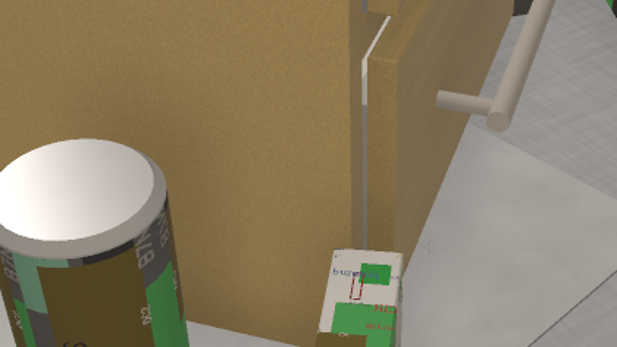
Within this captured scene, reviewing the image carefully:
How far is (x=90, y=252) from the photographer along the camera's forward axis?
399 mm

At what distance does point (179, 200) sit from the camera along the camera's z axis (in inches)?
19.36

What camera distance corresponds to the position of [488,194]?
0.602 m

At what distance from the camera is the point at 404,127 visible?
47.4 cm

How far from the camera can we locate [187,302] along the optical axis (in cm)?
53.0

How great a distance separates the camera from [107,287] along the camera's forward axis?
1.346ft

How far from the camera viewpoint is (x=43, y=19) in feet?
1.499

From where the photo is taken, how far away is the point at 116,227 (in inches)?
15.88

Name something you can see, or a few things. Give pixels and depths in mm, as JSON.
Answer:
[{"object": "can", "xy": [93, 299], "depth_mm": 411}]
